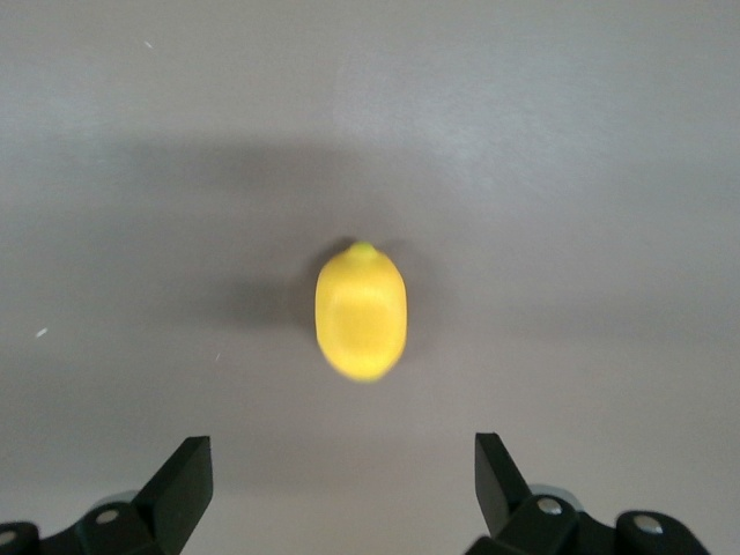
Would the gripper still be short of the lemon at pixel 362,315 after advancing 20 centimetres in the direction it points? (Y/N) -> N
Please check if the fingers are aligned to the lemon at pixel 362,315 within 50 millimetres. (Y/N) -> Y
